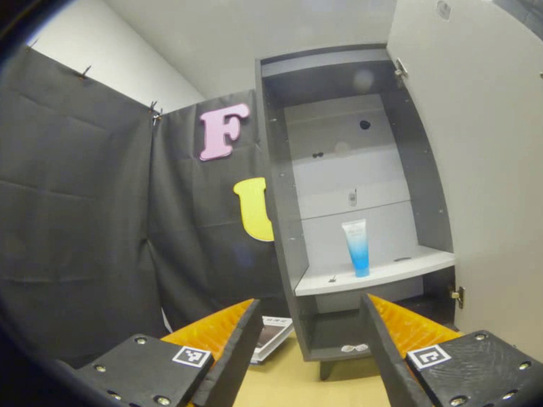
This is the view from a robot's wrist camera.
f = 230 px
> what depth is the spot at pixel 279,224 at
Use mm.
455
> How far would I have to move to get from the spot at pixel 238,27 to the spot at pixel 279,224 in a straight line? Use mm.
2373
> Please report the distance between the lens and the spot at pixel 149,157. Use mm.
1223
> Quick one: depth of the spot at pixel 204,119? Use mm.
1230
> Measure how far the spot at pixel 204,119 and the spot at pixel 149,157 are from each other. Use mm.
417
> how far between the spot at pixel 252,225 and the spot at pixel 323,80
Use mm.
736
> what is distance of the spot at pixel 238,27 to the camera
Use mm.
1630
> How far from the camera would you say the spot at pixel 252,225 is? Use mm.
1032
